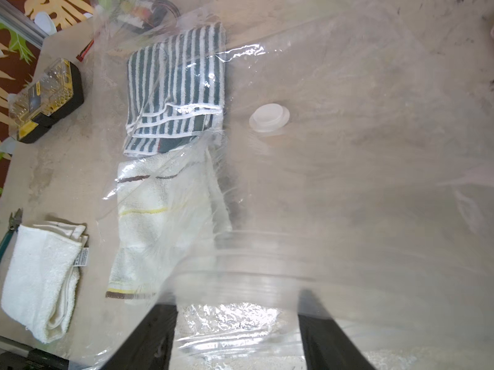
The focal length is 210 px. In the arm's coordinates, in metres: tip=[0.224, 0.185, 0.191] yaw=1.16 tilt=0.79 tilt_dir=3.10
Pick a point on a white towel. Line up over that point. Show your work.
White towel: pixel (42, 275)
Spot straight below the gripper: (287, 266)
Gap right in the picture ≈ -0.408 m
Gap up in the picture ≈ -0.025 m
Picture right, in the arm's axes = (cos(yaw), sin(yaw)) = (cos(1.16), sin(1.16)) = (0.399, 0.917)
Picture up, in the arm's axes = (-sin(yaw), cos(yaw)) = (-0.917, 0.399)
Move = gap right × picture right + gap up × picture up = -0.408 × (0.399, 0.917) + (-0.025) × (-0.917, 0.399) = (-0.140, -0.384) m
Target = tip + move = (0.224, 0.185) + (-0.140, -0.384) = (0.084, -0.199) m
Length of the move = √((-0.140)² + (-0.384)²) = 0.409 m
Lined up before moving (within 0.02 m)? 0.409 ≥ 0.02, so no
